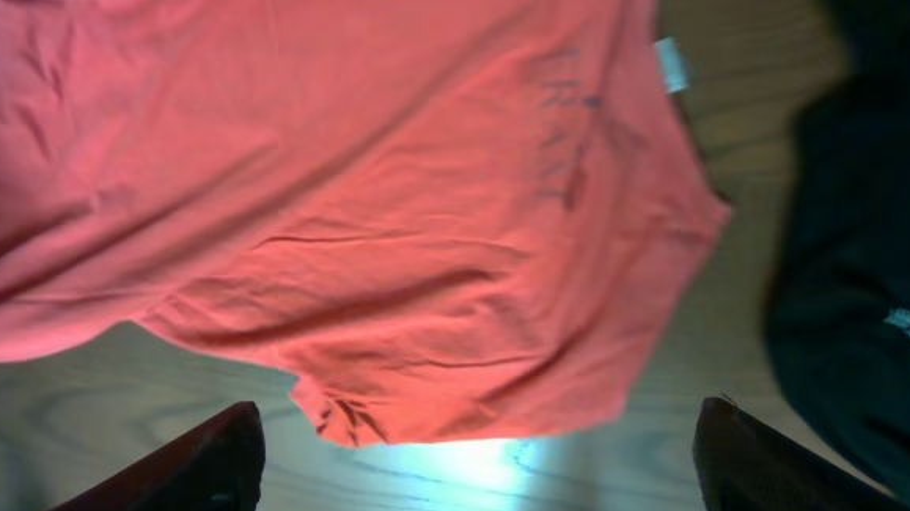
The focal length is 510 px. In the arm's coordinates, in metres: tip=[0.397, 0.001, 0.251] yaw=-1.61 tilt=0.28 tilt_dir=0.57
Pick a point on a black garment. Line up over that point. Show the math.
Black garment: at (879, 374)
Where the gripper would land: (539, 228)
Gap right in the picture ≈ 0.213 m
Gap up in the picture ≈ -0.083 m
Picture right, in the arm's axes = (cos(yaw), sin(yaw)) = (cos(-1.61), sin(-1.61)) = (-0.039, -0.999)
Picture up, in the arm's axes = (-sin(yaw), cos(yaw)) = (0.999, -0.039)
Move = gap right * picture right + gap up * picture up = 0.213 * (-0.039, -0.999) + (-0.083) * (0.999, -0.039) = (-0.091, -0.210) m
Goal = tip + move = (0.397, 0.001) + (-0.091, -0.210) = (0.306, -0.209) m
Distance to move = sqrt((-0.091)^2 + (-0.210)^2) = 0.229 m
Already lined up (within 0.02 m)? 0.229 >= 0.02, so no
